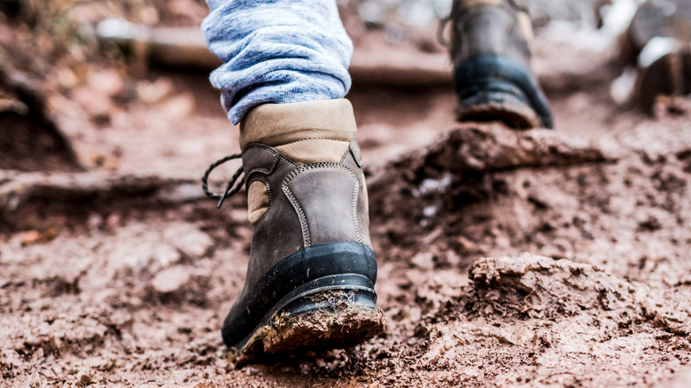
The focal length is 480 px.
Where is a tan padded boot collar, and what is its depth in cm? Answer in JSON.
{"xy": [298, 122], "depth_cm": 40.6}
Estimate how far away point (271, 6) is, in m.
0.423
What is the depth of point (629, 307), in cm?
39.9
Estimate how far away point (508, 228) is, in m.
0.583
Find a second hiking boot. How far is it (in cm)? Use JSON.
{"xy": [305, 232], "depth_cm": 39.3}
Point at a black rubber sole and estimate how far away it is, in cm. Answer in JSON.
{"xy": [305, 297], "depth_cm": 37.4}
